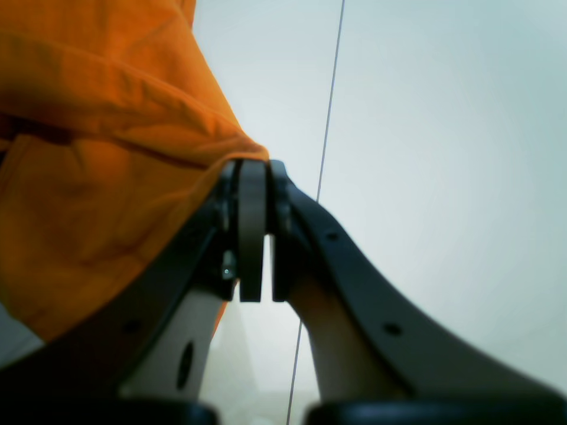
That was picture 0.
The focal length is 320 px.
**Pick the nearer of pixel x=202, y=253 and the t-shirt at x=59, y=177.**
pixel x=202, y=253

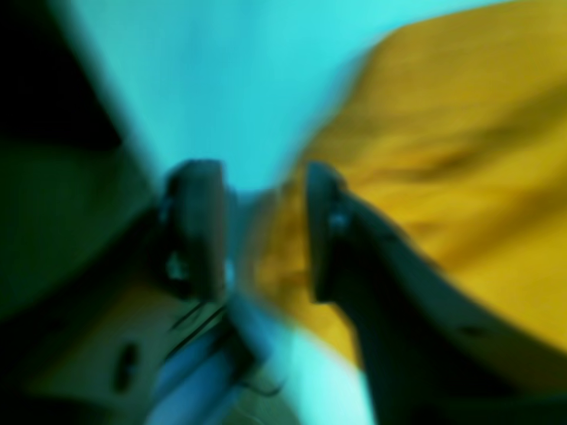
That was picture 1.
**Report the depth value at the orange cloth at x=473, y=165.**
0.173 meters

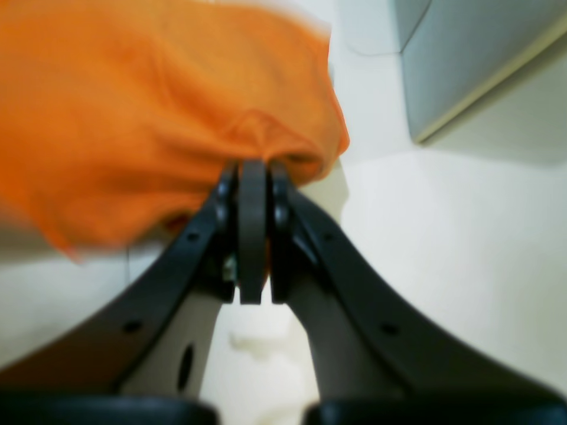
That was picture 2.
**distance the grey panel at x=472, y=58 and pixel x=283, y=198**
0.208 meters

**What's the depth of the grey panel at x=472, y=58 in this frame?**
0.228 meters

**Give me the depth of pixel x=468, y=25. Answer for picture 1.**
0.181 meters

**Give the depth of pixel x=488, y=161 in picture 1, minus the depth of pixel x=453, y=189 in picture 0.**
-0.098 meters

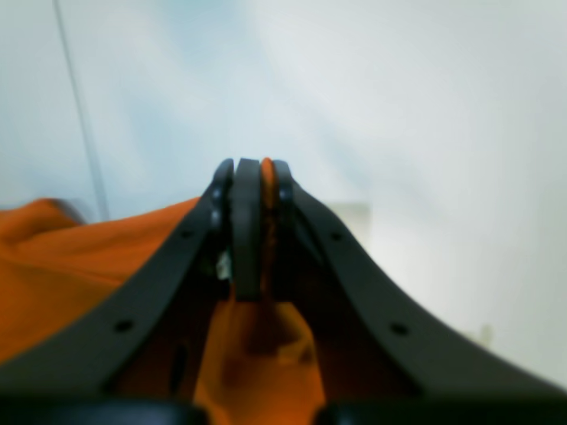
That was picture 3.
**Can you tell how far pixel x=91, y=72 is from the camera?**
0.149 meters

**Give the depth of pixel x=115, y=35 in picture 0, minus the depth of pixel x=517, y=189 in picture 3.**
0.027 meters

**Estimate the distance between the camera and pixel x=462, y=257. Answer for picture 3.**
0.159 meters

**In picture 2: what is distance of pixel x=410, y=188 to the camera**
0.338 meters

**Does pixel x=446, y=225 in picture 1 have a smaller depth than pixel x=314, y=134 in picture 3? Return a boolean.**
false

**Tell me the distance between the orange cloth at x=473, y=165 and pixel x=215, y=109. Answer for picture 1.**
0.159 meters

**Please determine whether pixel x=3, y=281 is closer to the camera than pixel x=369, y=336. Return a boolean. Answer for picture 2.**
false

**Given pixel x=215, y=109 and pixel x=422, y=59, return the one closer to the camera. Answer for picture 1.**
pixel x=422, y=59

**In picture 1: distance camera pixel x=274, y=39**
0.207 meters

